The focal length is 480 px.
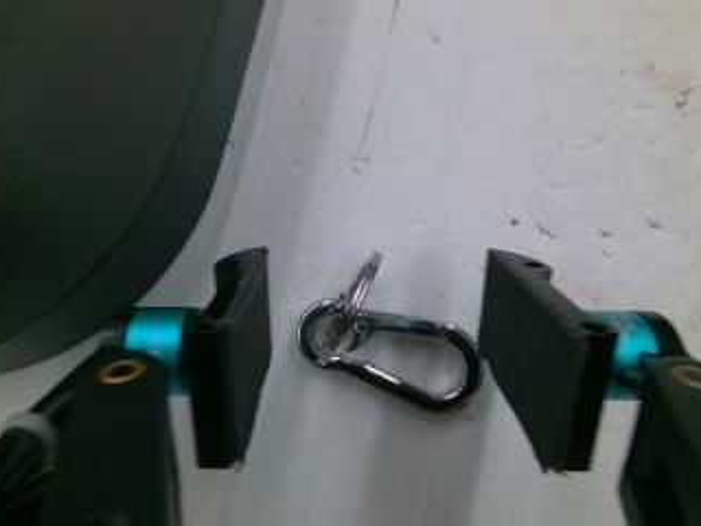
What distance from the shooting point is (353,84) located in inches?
5.60

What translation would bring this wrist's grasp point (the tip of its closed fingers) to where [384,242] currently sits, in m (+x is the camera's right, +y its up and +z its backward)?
(0.004, 0.012, -0.019)

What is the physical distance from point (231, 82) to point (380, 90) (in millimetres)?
44

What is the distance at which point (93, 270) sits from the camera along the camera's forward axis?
10.1cm

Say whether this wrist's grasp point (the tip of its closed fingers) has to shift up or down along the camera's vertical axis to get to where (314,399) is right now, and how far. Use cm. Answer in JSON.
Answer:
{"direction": "down", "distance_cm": 2.9}

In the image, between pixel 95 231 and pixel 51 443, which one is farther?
pixel 95 231

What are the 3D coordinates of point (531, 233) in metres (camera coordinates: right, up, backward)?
(0.050, 0.008, -0.133)

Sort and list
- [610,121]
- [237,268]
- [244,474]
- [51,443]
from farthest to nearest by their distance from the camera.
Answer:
[610,121] → [244,474] → [237,268] → [51,443]

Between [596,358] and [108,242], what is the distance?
12.2 centimetres

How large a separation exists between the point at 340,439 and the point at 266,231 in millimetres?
59

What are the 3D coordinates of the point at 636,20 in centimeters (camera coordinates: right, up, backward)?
(8.7, 7.4, -14.8)

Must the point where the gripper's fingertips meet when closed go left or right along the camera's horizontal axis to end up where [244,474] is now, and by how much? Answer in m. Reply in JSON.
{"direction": "left", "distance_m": 0.032}

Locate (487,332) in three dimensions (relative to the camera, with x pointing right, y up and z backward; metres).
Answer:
(0.030, -0.015, -0.107)

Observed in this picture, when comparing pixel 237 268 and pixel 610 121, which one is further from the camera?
pixel 610 121

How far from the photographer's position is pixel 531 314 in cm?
8.2

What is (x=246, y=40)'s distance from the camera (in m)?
0.137

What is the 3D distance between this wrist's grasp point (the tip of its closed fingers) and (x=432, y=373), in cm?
3.0

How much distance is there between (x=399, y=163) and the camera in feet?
0.450

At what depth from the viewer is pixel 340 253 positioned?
13.1 cm

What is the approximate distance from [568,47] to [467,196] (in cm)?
5.8

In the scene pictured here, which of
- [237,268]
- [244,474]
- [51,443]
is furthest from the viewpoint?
[244,474]

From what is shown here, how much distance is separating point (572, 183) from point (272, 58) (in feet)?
0.314

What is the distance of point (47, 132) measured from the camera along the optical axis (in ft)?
0.450

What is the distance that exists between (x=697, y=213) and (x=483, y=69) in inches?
2.85

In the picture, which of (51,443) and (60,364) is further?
(60,364)

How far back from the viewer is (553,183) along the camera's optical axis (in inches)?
5.36

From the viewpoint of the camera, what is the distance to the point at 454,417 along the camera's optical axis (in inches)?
4.82
